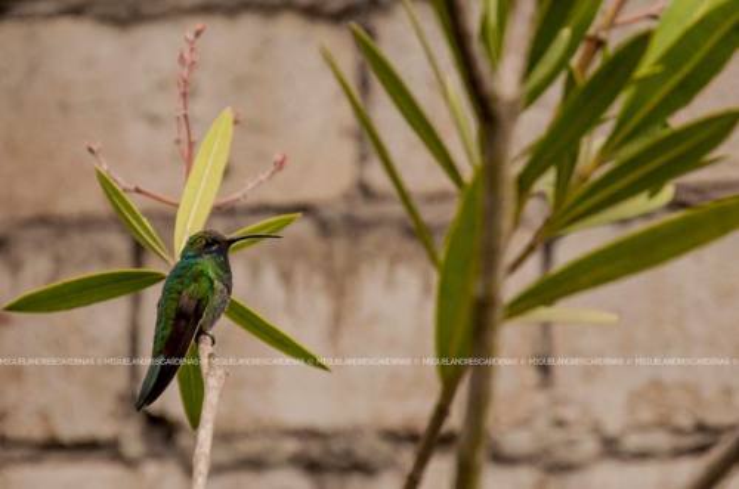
distance from camera to the thin branch @ (184, 96)?
Options: 123 cm | 60 cm | 86 cm | 177 cm
86 cm
Please tell me the depth of the hummingbird @ (189, 306) as seen from the camera.
Options: 80 cm | 160 cm | 40 cm
80 cm
Give me the range from the camera to the stone brick @ (339, 325).
Options: 85 cm | 60 cm | 169 cm | 120 cm
169 cm
How far apart are the stone brick @ (339, 325) and the thin branch @ (184, 96) in real space, point to point?
Options: 85 cm | 119 cm
85 cm
Need to know if the green leaf @ (385, 160) is further from the camera than the spot at (603, 370).
Options: Yes | No
No
How far into the scene is the spot at (65, 45), counting from the camera?
Options: 382 cm | 1788 cm | 826 cm | 176 cm
176 cm
Determine the distance from the hummingbird @ (189, 306) to the green leaf @ (385, 160).
Options: 13 cm | 24 cm
13 cm
